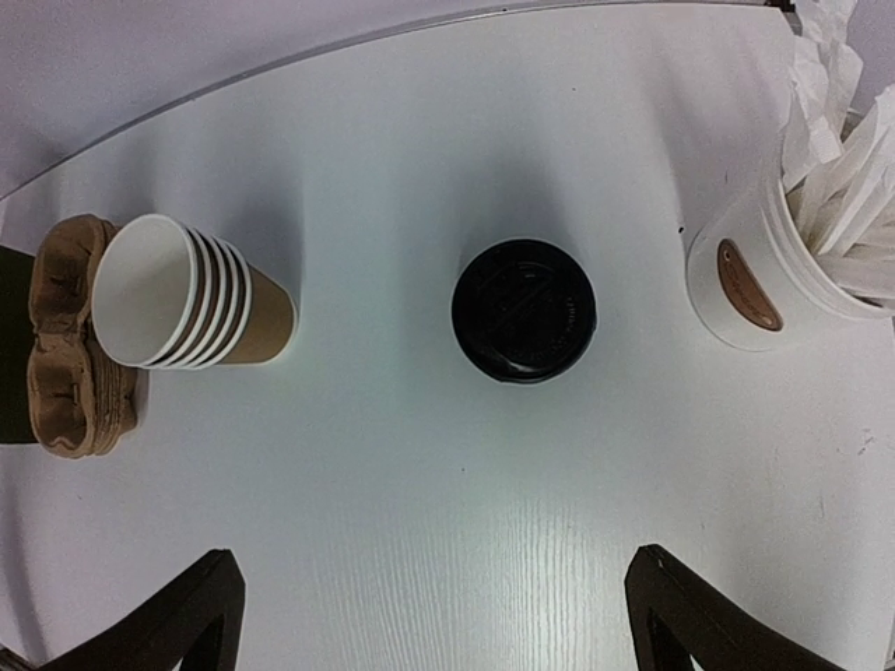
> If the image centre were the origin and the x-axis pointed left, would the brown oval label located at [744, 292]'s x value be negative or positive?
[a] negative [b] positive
[a]
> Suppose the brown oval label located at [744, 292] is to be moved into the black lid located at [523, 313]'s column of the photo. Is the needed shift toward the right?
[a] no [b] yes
[a]
